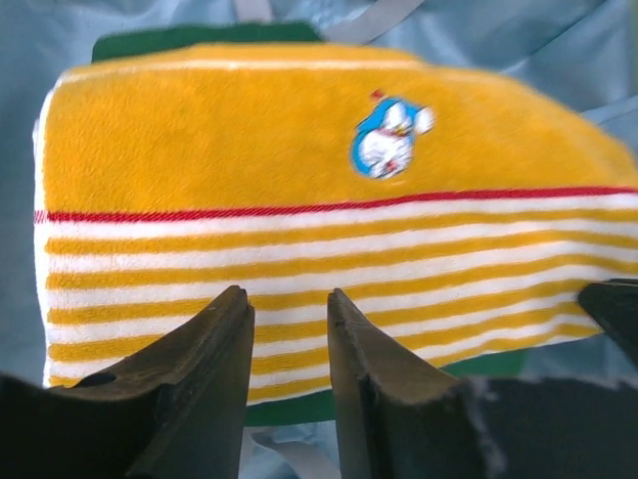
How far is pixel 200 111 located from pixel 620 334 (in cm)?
23.5

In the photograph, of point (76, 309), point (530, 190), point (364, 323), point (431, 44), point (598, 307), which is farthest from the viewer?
point (431, 44)

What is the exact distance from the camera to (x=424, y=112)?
246 millimetres

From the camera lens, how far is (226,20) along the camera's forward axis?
30.8 cm

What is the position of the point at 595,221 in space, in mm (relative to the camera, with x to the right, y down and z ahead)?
(159, -10, 258)

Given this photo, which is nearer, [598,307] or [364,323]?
[364,323]

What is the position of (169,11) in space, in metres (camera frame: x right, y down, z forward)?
(-0.107, -0.162, 0.310)

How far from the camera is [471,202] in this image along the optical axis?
24.9 centimetres

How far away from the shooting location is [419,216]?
243mm

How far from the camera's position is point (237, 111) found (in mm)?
225

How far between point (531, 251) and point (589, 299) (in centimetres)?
4.0

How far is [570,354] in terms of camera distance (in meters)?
0.330

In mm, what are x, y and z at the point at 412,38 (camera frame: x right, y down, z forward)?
(73, -158, 352)

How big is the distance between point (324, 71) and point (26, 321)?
0.209 metres

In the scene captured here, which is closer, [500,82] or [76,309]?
[76,309]

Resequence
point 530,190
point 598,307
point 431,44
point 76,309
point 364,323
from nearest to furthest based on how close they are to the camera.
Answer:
1. point 364,323
2. point 76,309
3. point 598,307
4. point 530,190
5. point 431,44

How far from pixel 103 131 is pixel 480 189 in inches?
7.89

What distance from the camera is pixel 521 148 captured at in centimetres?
26.2

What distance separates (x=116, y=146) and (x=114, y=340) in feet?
0.309

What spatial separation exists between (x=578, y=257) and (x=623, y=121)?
0.380ft

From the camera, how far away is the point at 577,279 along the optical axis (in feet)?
0.871

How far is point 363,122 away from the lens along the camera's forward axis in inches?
9.38
